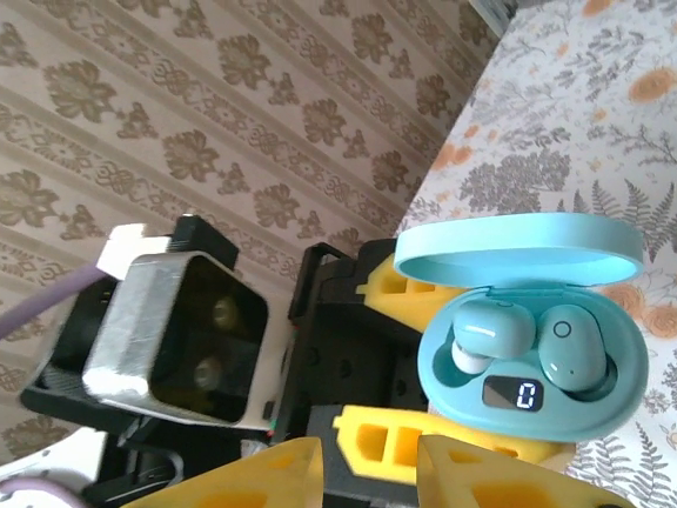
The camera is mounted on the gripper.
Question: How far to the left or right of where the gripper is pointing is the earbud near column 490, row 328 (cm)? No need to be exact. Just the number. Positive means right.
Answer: 3

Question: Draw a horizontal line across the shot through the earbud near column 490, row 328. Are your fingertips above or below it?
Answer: below

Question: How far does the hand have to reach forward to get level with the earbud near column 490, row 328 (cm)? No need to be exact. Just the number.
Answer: 3

